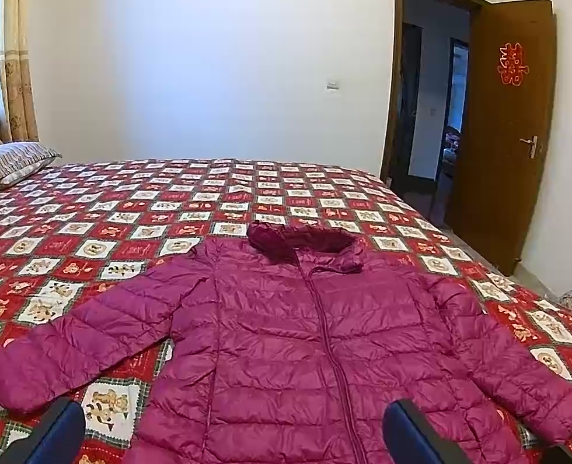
At what distance from the camera does the spot at (x=337, y=88) appear? Report lengths in feet.
Answer:
approx. 8.0 feet
At what distance from the camera does the spot at (x=351, y=59) appear? Report lengths in feet.
Answer:
approx. 7.7 feet
At what distance from the camera does the spot at (x=451, y=216) appear? Report lengths in feet.
Answer:
approx. 10.3 feet
